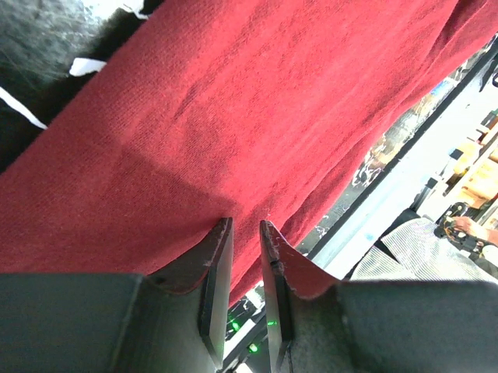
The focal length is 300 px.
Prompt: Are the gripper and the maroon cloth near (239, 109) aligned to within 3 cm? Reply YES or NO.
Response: NO.

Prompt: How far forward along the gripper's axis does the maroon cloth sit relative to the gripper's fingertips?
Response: Around 0.9 cm.

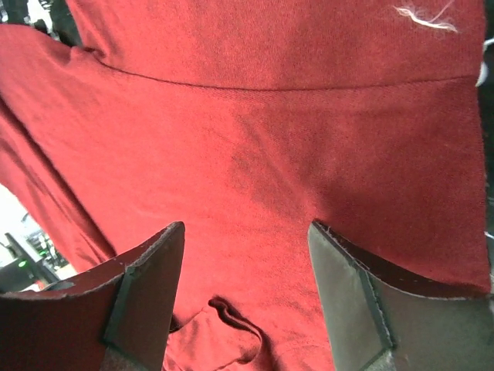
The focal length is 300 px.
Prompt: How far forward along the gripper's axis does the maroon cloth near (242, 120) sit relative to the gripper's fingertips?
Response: Around 3.9 cm.

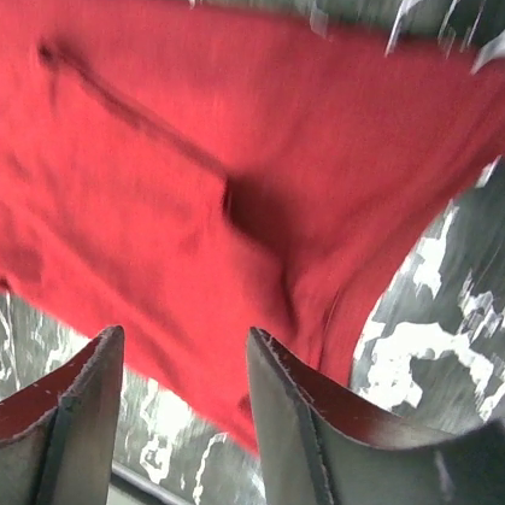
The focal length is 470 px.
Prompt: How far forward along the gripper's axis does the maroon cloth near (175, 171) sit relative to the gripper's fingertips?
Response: Around 9.2 cm.

